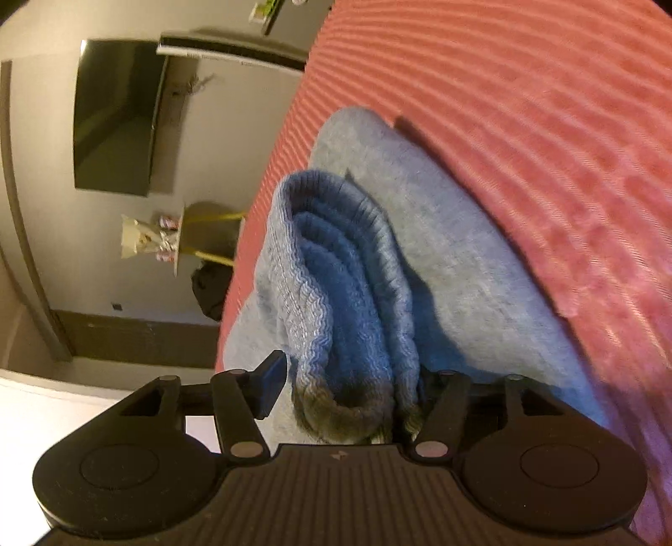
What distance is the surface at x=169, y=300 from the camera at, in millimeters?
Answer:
Roughly 2518 millimeters.
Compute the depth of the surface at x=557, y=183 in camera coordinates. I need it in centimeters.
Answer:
The surface at x=557, y=183 sits about 9.6 centimeters away.
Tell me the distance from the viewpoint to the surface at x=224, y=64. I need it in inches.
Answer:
The surface at x=224, y=64 sits about 51.0 inches away.
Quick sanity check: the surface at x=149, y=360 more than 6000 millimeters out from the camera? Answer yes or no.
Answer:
No.
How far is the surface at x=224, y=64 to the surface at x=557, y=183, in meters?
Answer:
Roughly 1.814 meters.
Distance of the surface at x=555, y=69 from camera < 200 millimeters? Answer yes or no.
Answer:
Yes.
